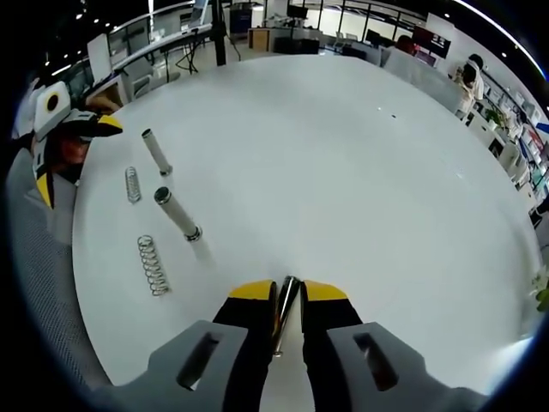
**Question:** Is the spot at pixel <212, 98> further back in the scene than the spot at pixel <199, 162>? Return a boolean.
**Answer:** true

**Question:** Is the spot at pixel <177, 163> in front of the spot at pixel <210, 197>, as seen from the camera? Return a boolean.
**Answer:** false

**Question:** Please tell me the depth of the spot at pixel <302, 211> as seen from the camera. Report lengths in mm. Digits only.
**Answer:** 159

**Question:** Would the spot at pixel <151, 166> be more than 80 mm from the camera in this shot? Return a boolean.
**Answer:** true

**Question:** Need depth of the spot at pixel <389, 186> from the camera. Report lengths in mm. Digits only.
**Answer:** 183

